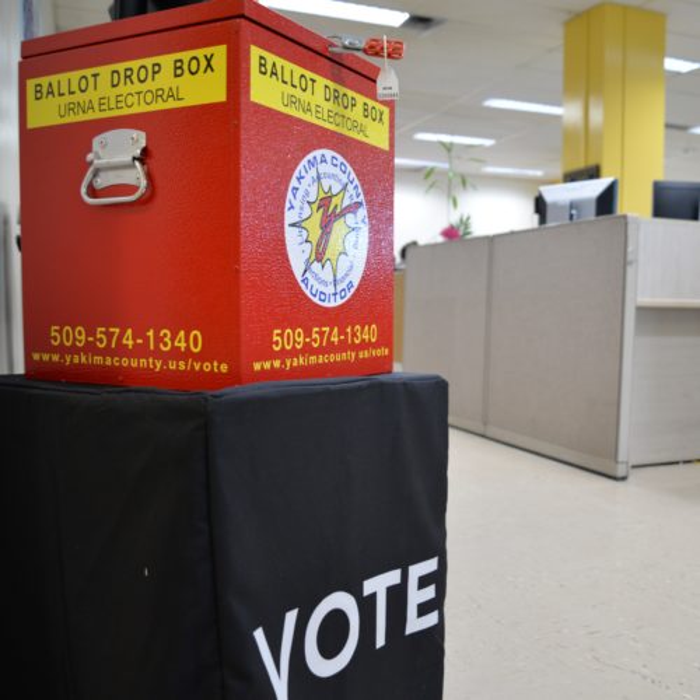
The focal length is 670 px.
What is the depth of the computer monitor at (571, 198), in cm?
308.8
